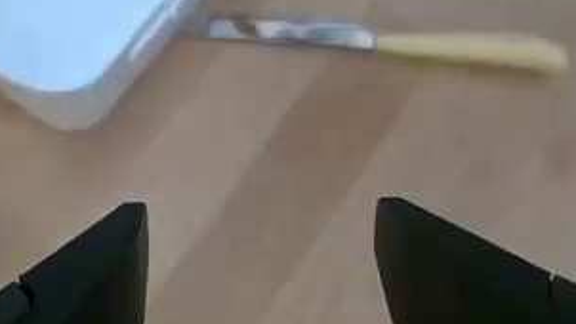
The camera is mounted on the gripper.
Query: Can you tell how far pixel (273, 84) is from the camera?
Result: roughly 32.0 centimeters
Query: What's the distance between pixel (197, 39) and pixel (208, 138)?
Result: roughly 5.4 centimeters
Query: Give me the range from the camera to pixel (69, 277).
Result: roughly 7.4 centimeters
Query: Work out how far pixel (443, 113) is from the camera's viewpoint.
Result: roughly 33.6 centimeters
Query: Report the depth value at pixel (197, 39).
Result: roughly 31.7 centimeters
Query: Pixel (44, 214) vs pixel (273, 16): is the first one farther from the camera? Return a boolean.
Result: false
